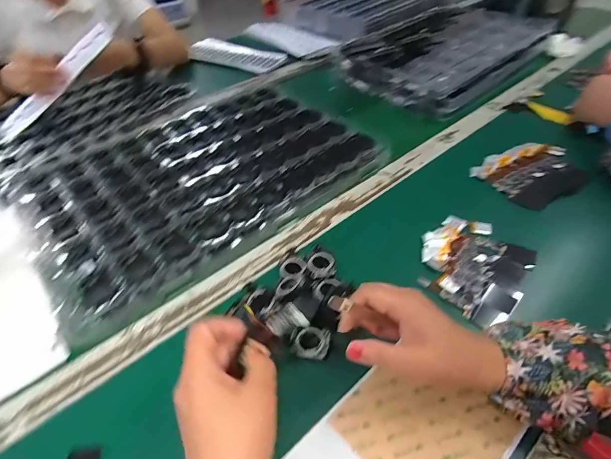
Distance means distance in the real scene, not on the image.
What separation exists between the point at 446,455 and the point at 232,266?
0.962 feet

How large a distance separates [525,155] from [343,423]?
19.13 inches

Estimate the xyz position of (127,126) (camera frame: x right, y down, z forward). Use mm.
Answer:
(-343, -199, 717)

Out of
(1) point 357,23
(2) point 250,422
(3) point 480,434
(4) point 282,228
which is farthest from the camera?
(1) point 357,23

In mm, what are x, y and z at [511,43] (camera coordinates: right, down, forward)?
(443, -398, 780)

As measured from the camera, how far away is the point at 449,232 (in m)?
0.47

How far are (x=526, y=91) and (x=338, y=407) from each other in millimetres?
707

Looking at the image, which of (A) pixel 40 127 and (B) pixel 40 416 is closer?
(B) pixel 40 416

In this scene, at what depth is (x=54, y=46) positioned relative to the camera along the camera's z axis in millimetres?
879

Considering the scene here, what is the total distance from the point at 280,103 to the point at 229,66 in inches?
12.64

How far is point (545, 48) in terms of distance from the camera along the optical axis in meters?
0.82

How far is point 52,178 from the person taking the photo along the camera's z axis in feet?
1.87

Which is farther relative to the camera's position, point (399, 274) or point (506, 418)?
point (399, 274)

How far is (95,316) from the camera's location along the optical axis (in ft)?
1.32

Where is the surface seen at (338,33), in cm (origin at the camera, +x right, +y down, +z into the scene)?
(10.6, -63.0, 117.5)

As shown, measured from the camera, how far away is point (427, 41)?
815mm

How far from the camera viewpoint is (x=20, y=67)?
0.64m

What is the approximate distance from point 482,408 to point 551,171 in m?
0.38

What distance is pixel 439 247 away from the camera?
44.6cm

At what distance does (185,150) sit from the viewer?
0.61 meters

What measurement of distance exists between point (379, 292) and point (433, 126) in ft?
1.78

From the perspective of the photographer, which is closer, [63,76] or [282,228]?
[282,228]

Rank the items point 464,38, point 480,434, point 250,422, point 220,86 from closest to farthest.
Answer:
point 250,422 < point 480,434 < point 464,38 < point 220,86
